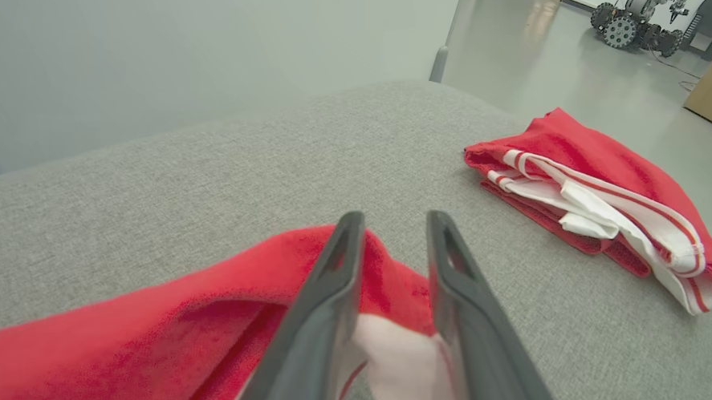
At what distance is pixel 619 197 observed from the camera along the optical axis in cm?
26.4

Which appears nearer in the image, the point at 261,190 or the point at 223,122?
the point at 261,190

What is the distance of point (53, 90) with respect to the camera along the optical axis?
50.0 centimetres

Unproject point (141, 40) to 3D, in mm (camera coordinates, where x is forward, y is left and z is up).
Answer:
(537, 285, 214)

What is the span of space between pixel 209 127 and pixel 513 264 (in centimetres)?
25.2

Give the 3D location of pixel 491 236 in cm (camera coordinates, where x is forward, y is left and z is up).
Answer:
(25.8, -9.2, -2.4)

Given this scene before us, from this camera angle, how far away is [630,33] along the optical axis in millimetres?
2618

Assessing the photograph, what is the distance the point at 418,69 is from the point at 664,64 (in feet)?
9.43

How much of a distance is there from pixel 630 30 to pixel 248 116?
3.26 meters

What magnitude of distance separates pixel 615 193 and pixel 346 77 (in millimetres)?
663

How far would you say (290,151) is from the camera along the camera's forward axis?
0.997 ft

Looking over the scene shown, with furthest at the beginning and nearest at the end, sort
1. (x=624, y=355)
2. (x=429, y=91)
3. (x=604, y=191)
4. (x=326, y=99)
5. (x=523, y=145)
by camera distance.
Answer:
(x=429, y=91) → (x=326, y=99) → (x=523, y=145) → (x=604, y=191) → (x=624, y=355)

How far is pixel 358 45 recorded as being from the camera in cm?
81.5

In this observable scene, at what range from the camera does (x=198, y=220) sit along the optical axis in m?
0.23

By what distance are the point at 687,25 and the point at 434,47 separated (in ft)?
9.71

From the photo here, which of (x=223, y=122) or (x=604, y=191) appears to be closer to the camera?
(x=604, y=191)

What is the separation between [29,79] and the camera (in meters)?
0.48

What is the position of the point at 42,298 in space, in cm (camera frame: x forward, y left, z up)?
(17.4, 13.5, -4.3)

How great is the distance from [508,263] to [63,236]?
0.25 m

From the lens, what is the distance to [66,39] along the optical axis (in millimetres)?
478

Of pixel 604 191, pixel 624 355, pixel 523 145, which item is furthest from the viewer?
pixel 523 145

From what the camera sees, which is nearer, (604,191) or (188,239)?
(188,239)

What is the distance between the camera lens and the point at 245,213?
23.7 cm
